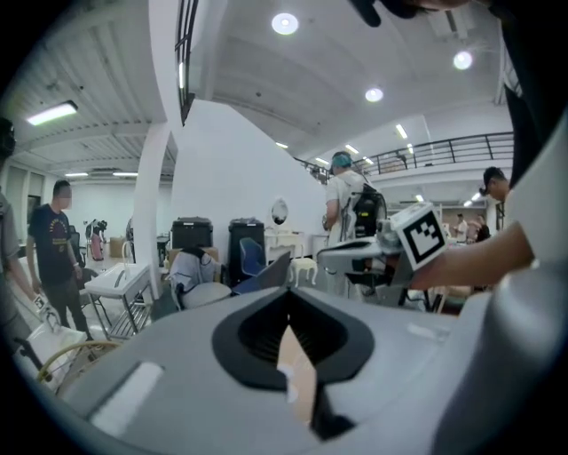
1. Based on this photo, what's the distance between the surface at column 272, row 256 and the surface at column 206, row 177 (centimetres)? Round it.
approx. 213 cm
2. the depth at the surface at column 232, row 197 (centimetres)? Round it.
approx. 257 cm
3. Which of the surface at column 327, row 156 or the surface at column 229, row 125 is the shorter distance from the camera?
the surface at column 229, row 125
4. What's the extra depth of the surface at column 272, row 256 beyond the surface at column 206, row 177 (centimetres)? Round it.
approx. 62 cm
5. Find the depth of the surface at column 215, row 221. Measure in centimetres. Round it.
approx. 241 cm
